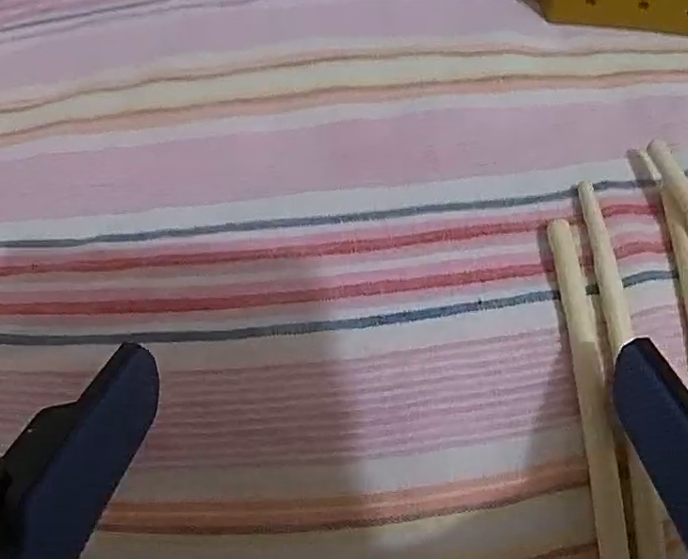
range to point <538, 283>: 5 inches
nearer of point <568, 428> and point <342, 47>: point <568, 428>
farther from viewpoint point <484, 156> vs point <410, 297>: point <484, 156>
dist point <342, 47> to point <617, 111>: 4 inches
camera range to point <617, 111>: 7 inches
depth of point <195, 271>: 6 inches
